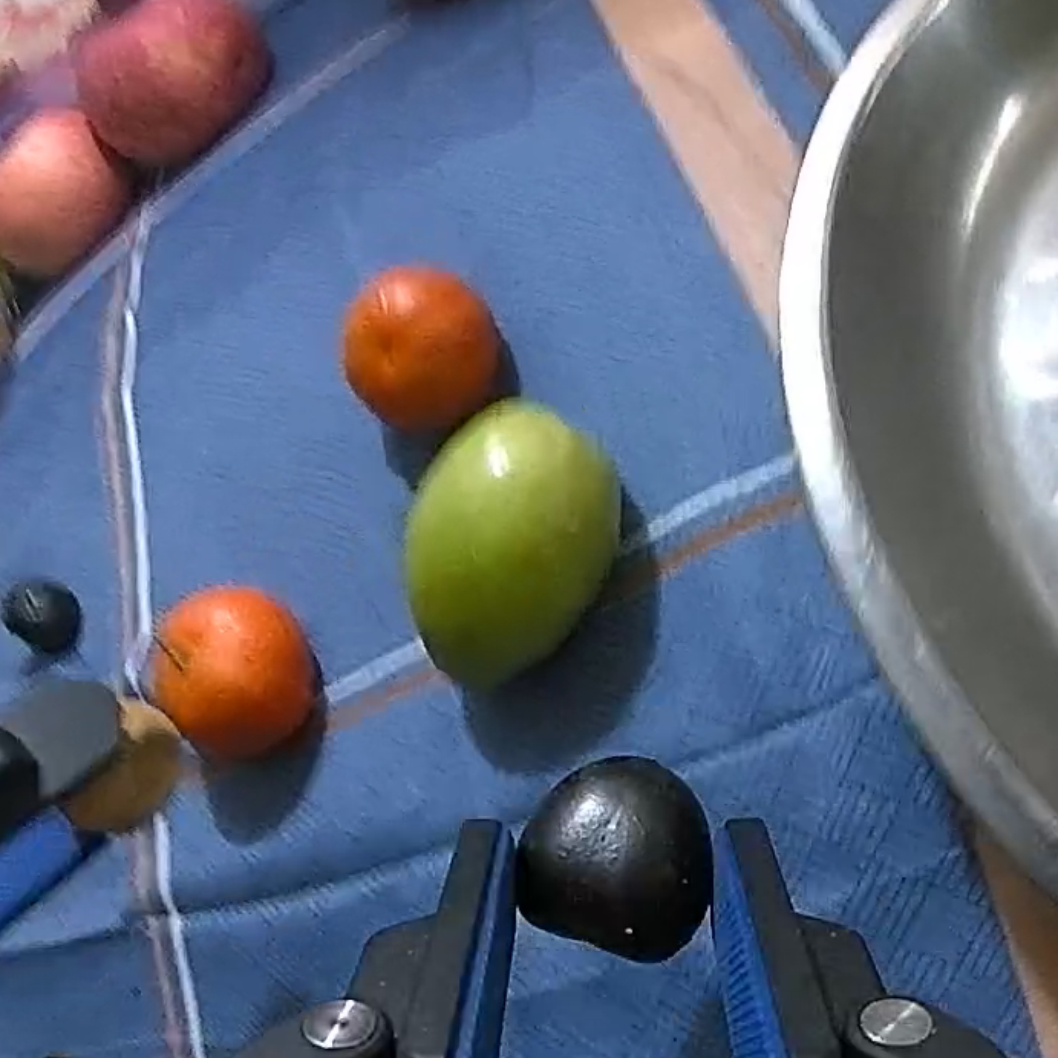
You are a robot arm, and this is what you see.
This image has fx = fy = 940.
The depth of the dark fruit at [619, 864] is 12 centimeters.
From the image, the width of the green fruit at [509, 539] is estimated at 4 centimeters.
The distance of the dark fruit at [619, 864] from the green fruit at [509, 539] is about 7 centimeters.
